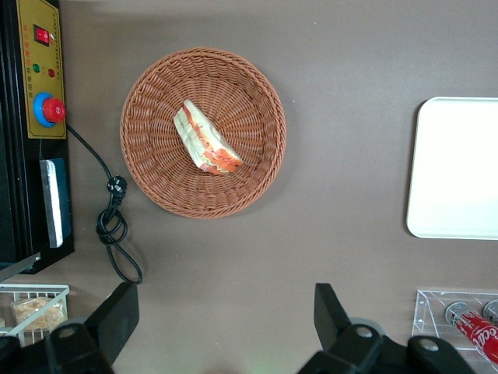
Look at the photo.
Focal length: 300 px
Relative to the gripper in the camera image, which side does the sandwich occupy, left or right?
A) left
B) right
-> A
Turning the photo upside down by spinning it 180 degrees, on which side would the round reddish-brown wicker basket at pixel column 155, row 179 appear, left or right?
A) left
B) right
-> B
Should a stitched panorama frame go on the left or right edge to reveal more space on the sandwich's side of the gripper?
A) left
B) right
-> A
